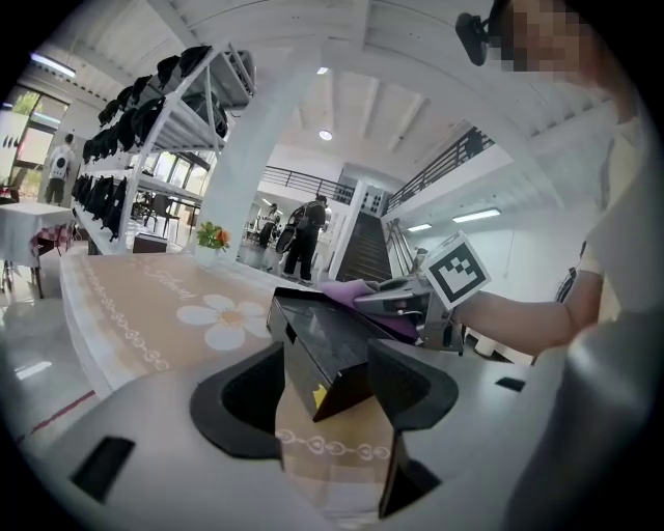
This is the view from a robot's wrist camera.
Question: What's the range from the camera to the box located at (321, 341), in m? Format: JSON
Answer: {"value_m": 0.18}

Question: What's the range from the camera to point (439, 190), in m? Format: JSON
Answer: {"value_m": 2.59}

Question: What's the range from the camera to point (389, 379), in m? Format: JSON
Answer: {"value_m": 0.07}

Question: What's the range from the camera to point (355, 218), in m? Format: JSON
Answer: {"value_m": 2.87}

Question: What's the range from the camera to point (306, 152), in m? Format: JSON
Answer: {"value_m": 5.43}

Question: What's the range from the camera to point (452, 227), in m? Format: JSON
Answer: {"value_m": 3.21}

